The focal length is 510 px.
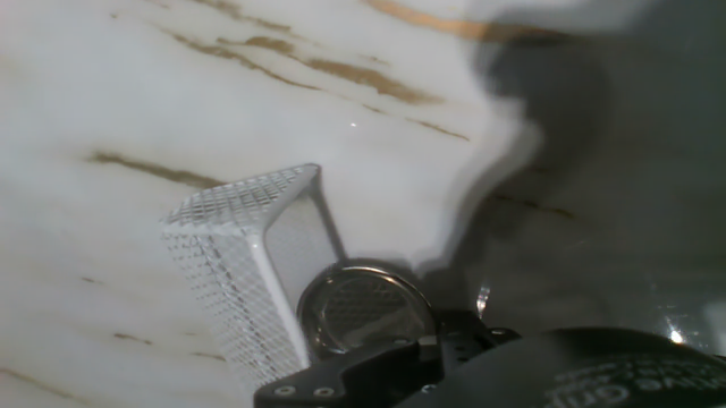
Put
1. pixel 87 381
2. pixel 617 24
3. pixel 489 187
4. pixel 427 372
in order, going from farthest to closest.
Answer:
pixel 87 381, pixel 489 187, pixel 617 24, pixel 427 372

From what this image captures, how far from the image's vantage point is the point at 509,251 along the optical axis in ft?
0.659

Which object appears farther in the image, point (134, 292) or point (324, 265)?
point (134, 292)

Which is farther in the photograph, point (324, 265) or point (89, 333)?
point (89, 333)

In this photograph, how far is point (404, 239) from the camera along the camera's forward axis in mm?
209

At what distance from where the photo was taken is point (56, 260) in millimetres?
253

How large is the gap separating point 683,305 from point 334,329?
0.136 m

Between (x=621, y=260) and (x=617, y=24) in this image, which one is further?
(x=621, y=260)

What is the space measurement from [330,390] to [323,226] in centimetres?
11.1

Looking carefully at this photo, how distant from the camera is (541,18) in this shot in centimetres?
16.5

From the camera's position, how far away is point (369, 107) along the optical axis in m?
0.189

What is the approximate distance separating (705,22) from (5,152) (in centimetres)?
28.0

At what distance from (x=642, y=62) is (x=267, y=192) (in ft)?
0.435

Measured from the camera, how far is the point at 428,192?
0.649 ft

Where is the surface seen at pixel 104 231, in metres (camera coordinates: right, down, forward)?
(-0.123, 0.012, 0.239)

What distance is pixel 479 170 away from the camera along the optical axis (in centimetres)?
19.0

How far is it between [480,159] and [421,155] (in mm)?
22

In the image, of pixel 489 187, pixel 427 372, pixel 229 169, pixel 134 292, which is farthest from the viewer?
pixel 134 292

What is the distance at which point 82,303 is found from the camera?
0.262 metres

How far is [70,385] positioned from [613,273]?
0.288 m

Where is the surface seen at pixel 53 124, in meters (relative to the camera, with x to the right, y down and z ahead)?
(-0.136, -0.035, 0.221)

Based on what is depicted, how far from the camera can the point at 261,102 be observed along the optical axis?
0.197 metres

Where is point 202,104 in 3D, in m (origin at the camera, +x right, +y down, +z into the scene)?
(-0.066, -0.040, 0.203)
